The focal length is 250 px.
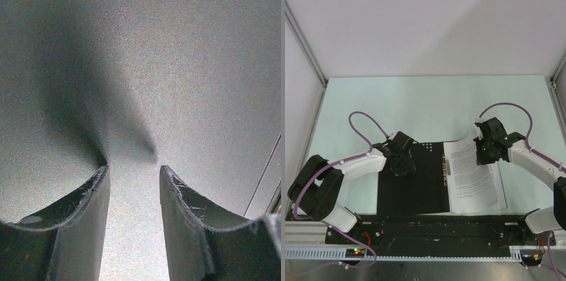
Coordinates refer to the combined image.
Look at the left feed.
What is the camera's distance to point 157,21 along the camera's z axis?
120 mm

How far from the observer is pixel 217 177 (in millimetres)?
180

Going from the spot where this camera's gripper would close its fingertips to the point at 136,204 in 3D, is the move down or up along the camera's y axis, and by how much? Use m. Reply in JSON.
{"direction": "down", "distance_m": 0.024}

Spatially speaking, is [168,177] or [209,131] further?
[209,131]

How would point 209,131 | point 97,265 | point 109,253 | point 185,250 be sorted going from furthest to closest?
point 109,253 > point 209,131 > point 97,265 > point 185,250

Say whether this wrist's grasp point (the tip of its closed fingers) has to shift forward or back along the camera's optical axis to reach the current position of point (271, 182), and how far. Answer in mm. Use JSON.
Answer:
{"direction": "forward", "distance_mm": 49}

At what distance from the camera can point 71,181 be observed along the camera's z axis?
0.148m

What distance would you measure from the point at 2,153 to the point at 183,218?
3.98 inches

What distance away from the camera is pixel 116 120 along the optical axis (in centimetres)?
13.8

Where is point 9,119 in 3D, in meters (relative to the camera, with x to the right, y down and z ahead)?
(-0.064, -0.010, 0.122)

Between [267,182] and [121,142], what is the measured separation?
12.5cm

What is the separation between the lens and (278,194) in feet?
0.682

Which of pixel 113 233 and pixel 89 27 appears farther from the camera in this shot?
pixel 113 233

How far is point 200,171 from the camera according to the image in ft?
0.566

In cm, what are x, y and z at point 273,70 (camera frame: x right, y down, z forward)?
(7.9, -4.2, 15.0)

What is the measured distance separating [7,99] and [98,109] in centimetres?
4.3

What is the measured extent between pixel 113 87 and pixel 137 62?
17 millimetres

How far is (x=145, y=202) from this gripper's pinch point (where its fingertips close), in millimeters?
33

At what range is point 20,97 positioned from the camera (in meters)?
0.118

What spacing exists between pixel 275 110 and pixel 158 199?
97 mm

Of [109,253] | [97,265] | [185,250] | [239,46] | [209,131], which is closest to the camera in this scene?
[185,250]

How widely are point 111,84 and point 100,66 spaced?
0.033 ft

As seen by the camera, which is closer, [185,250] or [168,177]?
[185,250]

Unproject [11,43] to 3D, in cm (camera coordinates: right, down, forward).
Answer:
(-5.6, -4.2, 10.7)

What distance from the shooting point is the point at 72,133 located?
0.134 m

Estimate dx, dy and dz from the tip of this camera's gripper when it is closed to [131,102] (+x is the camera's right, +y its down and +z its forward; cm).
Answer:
(0.0, -4.0, -1.4)

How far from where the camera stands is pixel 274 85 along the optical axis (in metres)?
0.155
